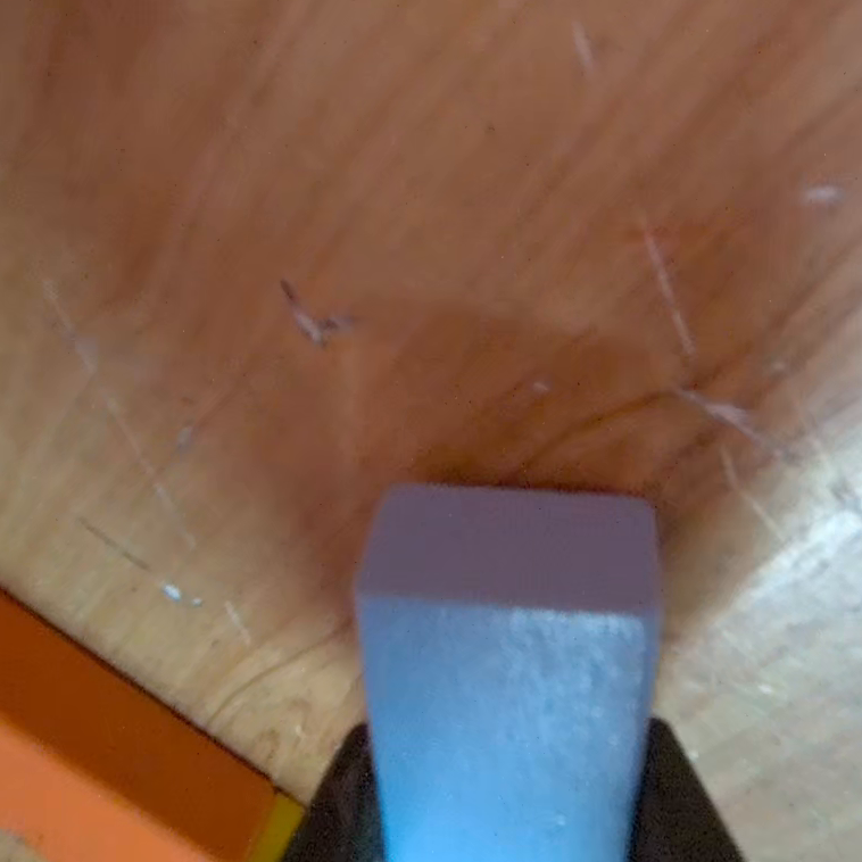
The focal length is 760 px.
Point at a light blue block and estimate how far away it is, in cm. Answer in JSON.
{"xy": [507, 583], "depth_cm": 7.2}
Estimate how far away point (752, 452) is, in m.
0.077
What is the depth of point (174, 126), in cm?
7.4
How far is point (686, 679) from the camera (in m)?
0.095
